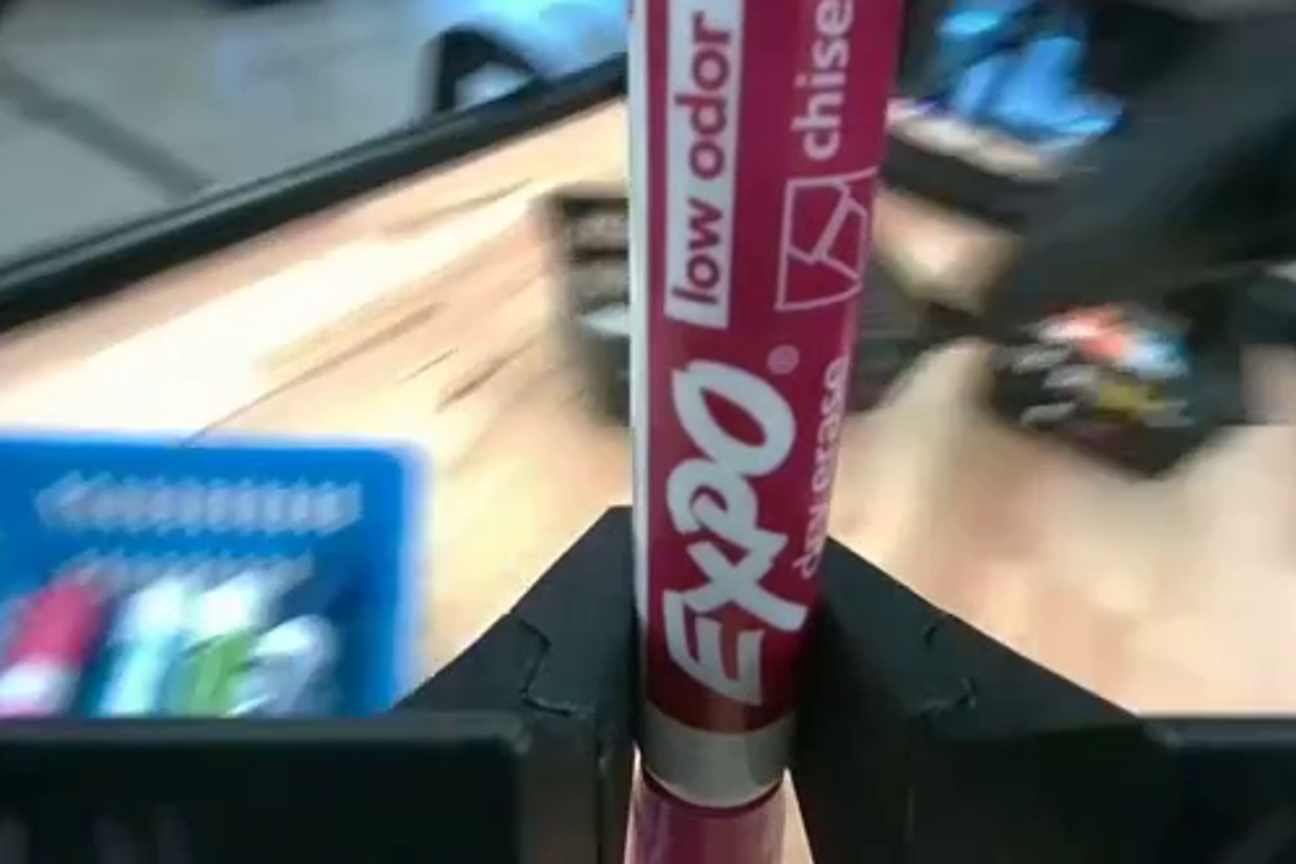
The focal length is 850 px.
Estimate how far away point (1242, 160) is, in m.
0.10
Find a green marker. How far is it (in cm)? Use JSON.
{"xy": [232, 612], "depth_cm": 22.7}
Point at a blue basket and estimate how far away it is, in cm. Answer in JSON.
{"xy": [40, 508], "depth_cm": 21.7}
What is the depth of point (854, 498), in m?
0.33
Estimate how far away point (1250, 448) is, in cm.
40.3
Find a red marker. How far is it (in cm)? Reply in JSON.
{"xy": [29, 690], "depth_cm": 20.1}
